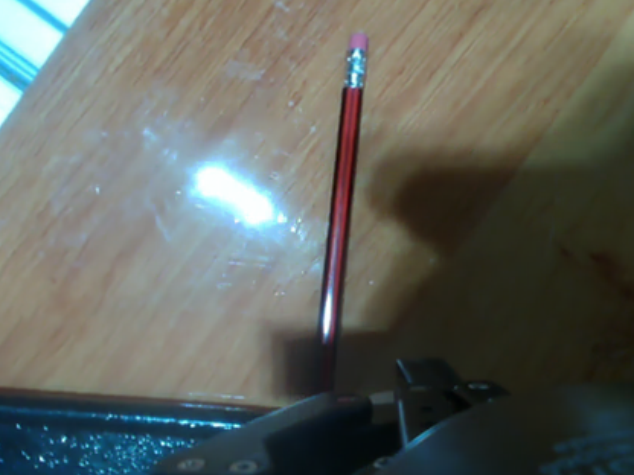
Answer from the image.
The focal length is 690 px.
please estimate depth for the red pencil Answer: ~25.4 centimeters
